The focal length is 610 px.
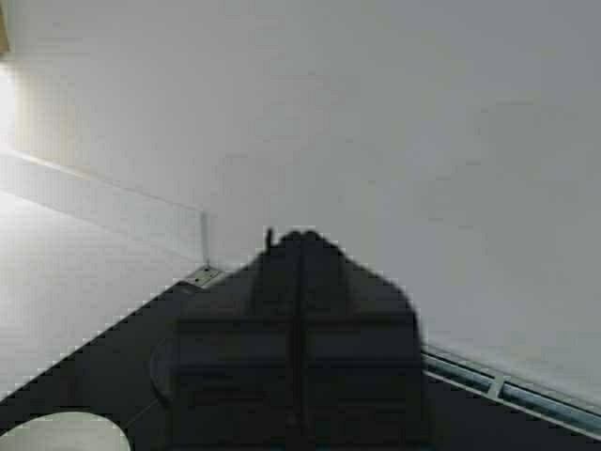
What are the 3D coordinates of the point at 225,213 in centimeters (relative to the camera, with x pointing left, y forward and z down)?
(17.1, 102.0, 0.4)

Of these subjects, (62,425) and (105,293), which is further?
(105,293)

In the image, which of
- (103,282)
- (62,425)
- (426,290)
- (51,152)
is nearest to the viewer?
(62,425)

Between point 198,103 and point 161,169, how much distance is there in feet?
0.538

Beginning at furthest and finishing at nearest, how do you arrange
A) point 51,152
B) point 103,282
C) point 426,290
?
point 51,152, point 103,282, point 426,290

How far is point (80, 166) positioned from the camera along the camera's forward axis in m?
1.178

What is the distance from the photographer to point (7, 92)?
48.10 inches

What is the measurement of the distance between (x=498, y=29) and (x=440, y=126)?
13.7cm

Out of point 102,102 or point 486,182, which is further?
point 102,102

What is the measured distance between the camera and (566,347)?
0.793m

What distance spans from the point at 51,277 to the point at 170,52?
43.3 cm

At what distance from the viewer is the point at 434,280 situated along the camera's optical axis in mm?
860

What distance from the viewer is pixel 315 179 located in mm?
900

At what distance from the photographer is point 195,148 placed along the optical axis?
100.2 cm

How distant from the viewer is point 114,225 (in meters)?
1.175

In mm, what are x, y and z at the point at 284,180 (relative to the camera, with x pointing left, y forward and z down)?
(66, 931, -47)

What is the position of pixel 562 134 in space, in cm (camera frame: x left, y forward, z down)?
(-27.4, 70.3, -8.9)

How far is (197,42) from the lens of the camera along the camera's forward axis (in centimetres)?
92.0

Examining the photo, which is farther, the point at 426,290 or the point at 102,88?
the point at 102,88

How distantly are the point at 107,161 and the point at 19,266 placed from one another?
9.52 inches

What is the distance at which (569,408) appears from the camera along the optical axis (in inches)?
31.13

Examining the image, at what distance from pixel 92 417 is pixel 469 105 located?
58.1cm

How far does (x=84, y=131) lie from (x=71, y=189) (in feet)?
0.470
